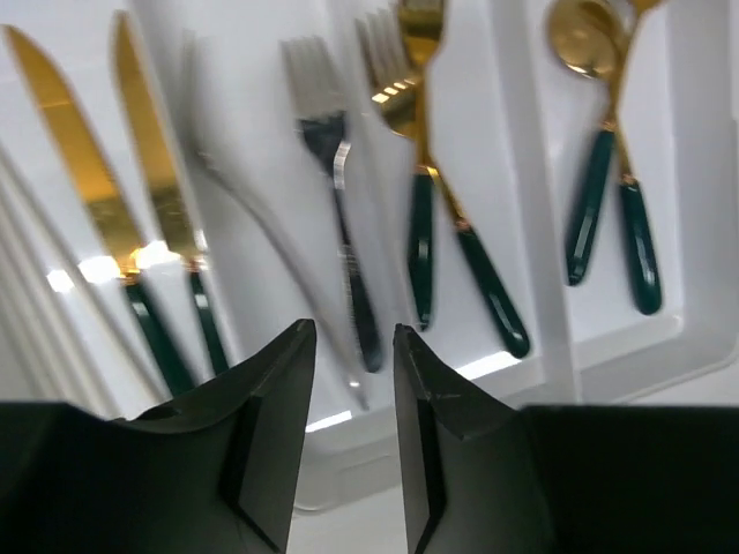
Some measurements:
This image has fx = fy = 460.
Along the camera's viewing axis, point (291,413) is 11.7 cm out.
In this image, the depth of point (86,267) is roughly 21.0 cm.
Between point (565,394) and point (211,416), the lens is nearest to point (211,416).
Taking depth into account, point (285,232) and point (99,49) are 11.0 cm apart.
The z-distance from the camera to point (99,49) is 19.2 cm.
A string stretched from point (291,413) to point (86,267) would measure 15.1 cm.
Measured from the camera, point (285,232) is 22.3 cm away.
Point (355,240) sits 23.0 cm from the camera.
